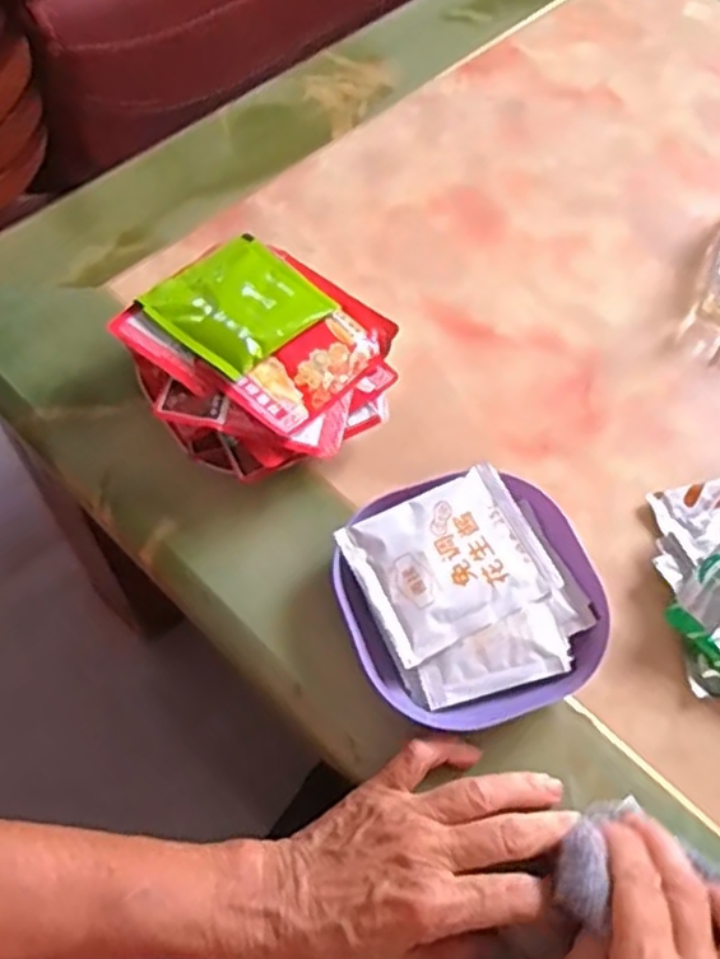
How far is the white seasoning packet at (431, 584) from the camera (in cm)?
43.3
